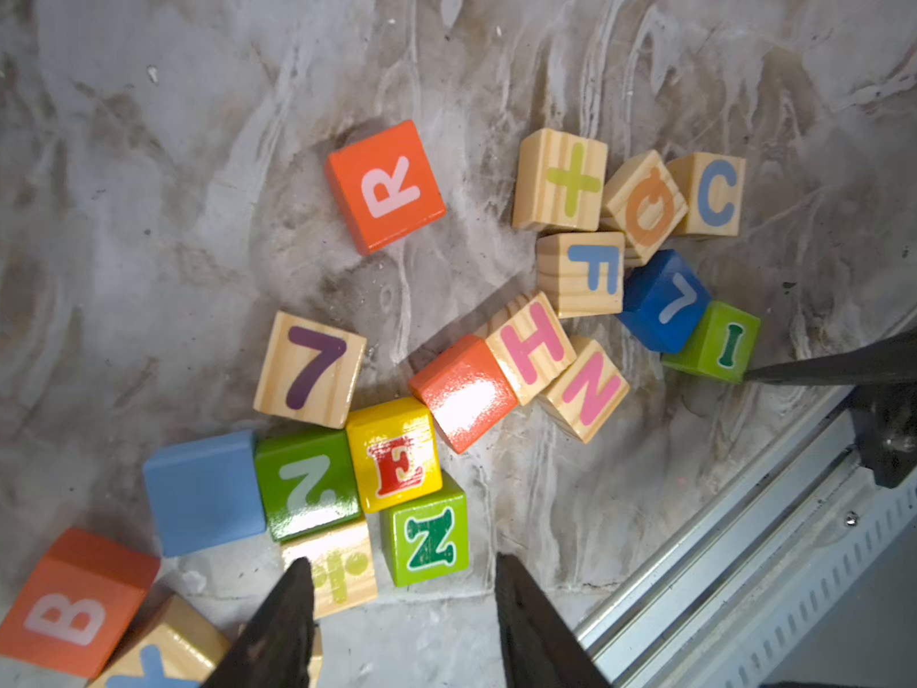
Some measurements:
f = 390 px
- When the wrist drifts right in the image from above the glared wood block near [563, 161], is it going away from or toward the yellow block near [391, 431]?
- Away from
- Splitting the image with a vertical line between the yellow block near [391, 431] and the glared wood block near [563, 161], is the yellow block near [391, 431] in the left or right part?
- Left
